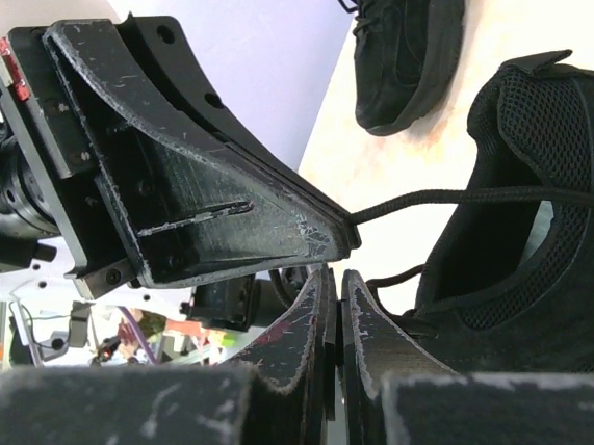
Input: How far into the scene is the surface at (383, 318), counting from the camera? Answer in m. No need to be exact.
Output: 0.10 m.
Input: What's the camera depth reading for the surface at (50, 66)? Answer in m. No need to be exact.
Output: 0.16 m.
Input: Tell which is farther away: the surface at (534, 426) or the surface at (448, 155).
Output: The surface at (448, 155).
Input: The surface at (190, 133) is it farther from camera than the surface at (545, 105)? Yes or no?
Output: Yes.
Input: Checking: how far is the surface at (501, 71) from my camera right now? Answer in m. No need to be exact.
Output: 0.14 m.
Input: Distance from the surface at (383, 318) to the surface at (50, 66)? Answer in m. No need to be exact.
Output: 0.14 m.
